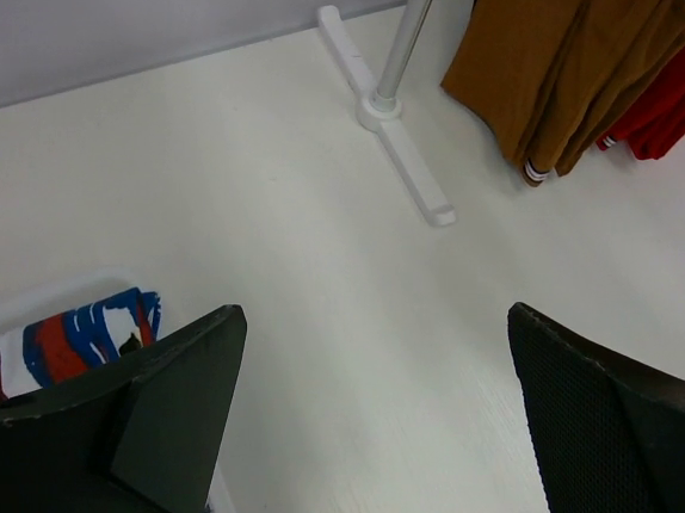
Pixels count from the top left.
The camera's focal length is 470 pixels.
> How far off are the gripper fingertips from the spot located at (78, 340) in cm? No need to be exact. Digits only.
31
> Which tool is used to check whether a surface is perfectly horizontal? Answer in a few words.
A spirit level
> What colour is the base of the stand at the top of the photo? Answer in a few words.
White
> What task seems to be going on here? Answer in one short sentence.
A gripper seems to be handling laundry near a clothes rack.
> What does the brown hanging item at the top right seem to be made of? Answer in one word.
Fabric
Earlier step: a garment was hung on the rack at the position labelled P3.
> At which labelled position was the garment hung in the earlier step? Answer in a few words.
Position P3
